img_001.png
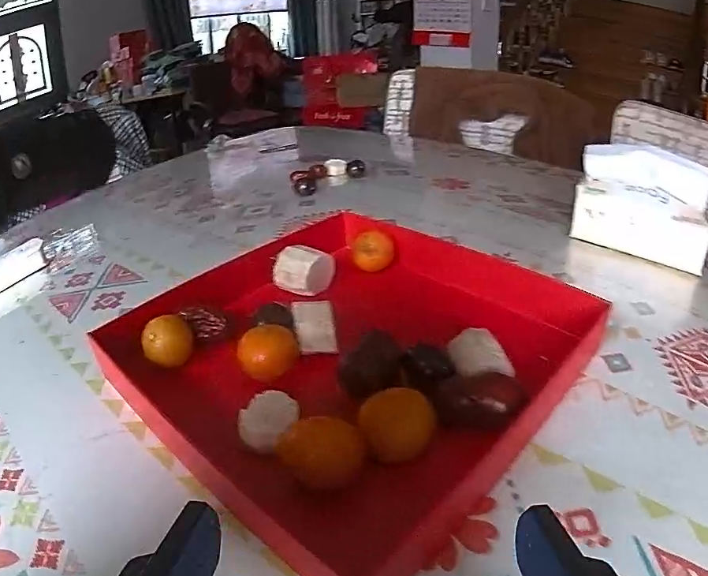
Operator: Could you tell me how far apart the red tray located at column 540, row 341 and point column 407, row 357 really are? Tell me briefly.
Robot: About 10 centimetres, straight-line.
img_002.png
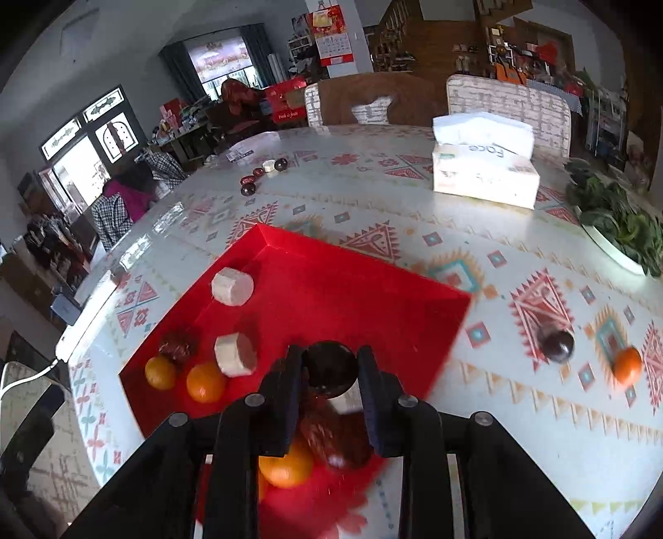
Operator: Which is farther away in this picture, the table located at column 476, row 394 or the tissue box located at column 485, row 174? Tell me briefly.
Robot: The tissue box is further away.
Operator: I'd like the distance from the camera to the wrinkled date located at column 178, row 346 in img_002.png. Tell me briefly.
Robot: About 21 centimetres.
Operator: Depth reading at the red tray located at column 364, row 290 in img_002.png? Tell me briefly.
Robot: About 22 centimetres from the camera.
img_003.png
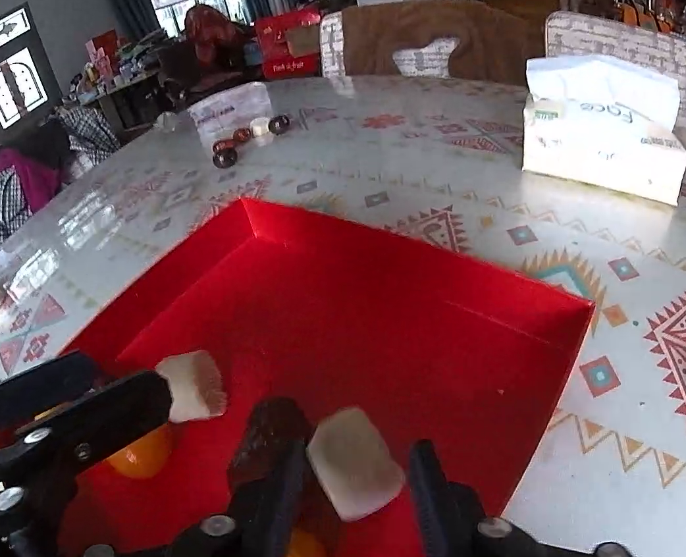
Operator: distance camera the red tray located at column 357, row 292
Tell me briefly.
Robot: That's 23 centimetres.
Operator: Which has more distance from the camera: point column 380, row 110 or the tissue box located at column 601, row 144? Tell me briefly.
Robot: That would be point column 380, row 110.
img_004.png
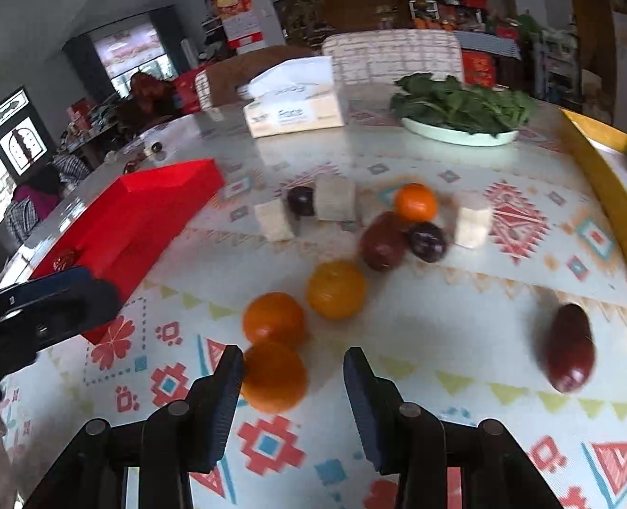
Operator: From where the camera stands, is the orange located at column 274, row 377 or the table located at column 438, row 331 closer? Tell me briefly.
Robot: That's the orange.
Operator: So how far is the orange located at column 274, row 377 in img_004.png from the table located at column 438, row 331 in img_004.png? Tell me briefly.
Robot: Around 9 centimetres.
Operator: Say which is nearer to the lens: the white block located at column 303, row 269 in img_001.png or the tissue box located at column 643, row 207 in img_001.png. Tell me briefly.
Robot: The white block is closer.
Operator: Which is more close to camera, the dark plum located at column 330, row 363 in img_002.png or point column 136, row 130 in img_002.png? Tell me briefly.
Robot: The dark plum located at column 330, row 363 in img_002.png, I think.
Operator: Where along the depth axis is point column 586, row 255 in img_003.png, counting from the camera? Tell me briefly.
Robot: 22 centimetres or so.
